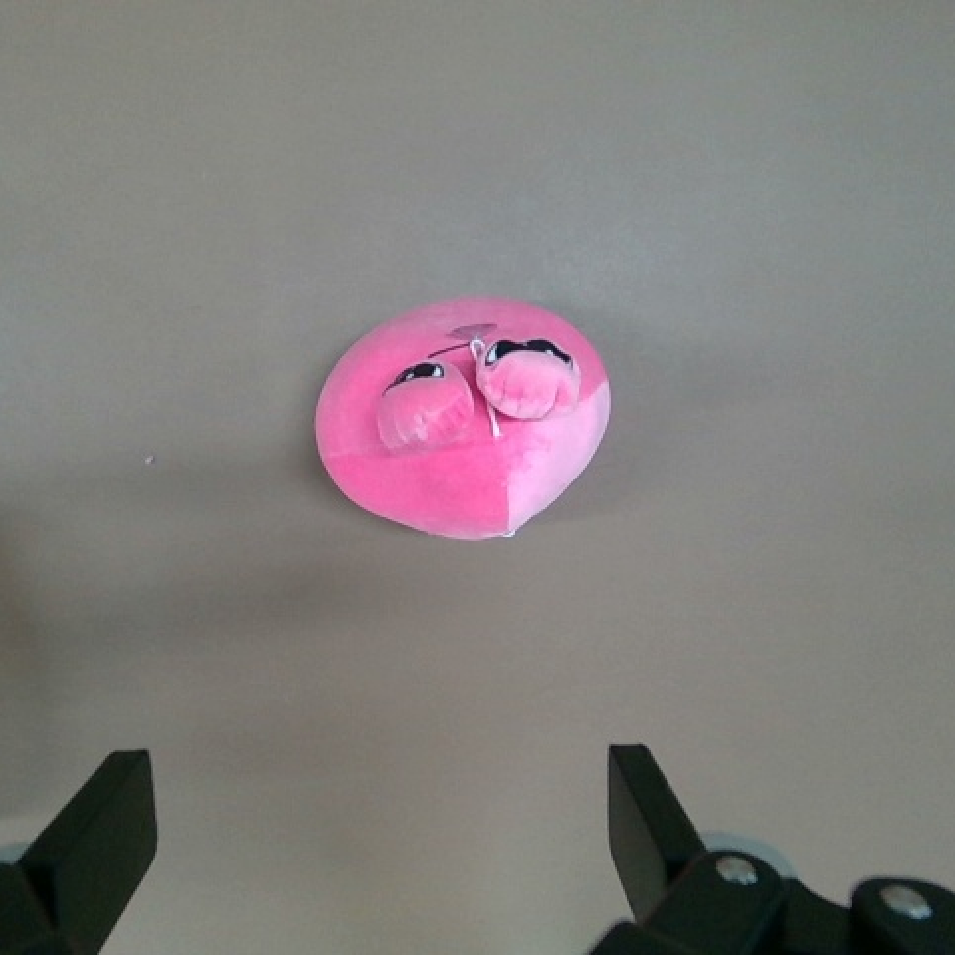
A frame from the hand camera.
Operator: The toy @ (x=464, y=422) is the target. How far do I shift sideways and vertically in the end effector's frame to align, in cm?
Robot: Right 3 centimetres, up 6 centimetres.
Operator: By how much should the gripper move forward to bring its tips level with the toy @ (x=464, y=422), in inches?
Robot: Around 9 inches.
